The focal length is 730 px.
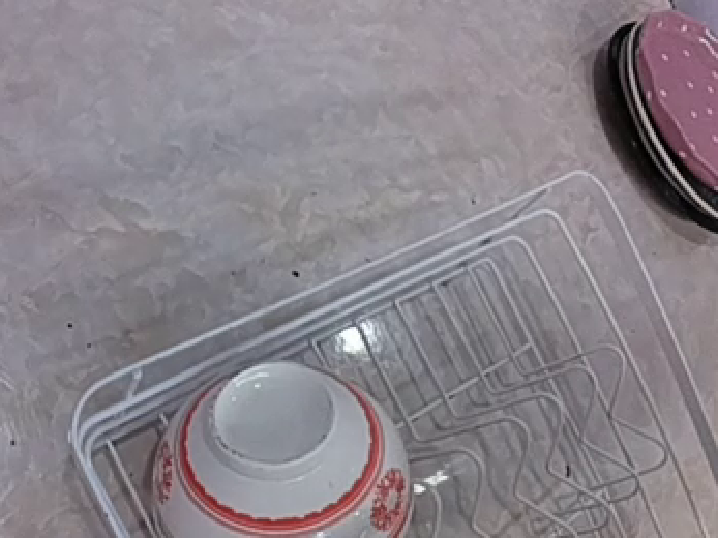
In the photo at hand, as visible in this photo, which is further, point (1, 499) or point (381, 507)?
point (1, 499)

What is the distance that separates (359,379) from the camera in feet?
1.35

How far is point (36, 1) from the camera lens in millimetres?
386

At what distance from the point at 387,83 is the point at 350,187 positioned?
93mm

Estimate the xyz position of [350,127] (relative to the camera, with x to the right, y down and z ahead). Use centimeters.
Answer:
(-0.5, -9.1, 46.6)

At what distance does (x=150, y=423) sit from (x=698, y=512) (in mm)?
429

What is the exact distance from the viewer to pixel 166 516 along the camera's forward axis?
10.72 inches

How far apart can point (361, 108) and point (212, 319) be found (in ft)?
0.60

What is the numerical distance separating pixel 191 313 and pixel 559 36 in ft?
1.42

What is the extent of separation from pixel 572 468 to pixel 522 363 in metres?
0.08

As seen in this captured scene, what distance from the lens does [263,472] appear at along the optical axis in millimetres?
252

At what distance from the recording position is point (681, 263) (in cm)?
60.2

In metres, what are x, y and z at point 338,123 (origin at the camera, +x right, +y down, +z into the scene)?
(-0.013, -0.093, 0.463)

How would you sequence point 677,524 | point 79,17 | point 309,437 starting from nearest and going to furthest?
point 309,437, point 79,17, point 677,524

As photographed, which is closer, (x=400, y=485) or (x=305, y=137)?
(x=400, y=485)

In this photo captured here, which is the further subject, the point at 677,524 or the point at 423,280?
the point at 677,524

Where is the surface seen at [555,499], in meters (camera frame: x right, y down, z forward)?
(0.129, 0.150, 0.452)

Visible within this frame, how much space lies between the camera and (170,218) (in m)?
0.39

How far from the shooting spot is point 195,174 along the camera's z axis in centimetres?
40.3

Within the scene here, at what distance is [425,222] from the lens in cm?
47.1

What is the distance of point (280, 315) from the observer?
0.40m

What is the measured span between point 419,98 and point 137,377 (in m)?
0.28

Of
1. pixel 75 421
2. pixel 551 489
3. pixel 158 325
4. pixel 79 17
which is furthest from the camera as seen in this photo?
pixel 551 489
